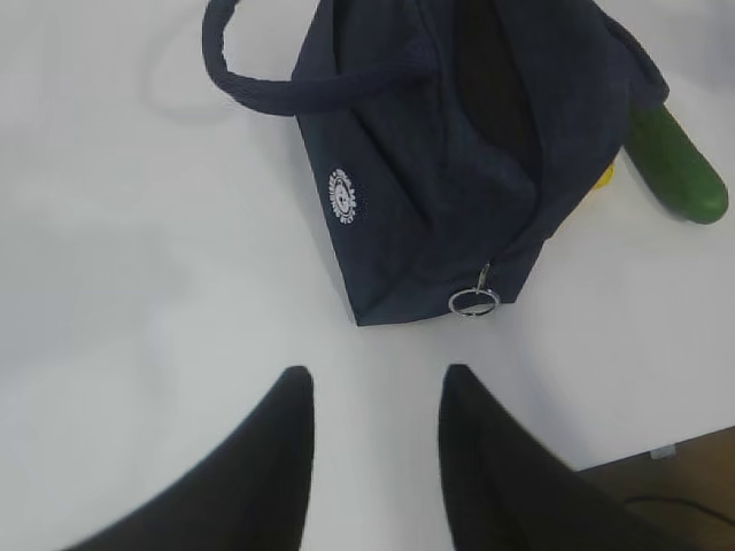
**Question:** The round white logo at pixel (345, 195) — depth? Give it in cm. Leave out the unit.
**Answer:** 31.9

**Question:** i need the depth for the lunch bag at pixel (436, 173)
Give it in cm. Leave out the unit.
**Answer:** 23.8

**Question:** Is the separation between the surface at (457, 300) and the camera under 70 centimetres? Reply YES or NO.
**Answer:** YES.

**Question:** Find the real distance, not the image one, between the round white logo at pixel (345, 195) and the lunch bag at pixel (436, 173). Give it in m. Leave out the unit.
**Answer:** 0.091

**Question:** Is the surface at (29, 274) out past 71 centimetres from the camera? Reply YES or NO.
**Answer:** NO.

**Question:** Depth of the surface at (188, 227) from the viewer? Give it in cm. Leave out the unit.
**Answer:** 36.3

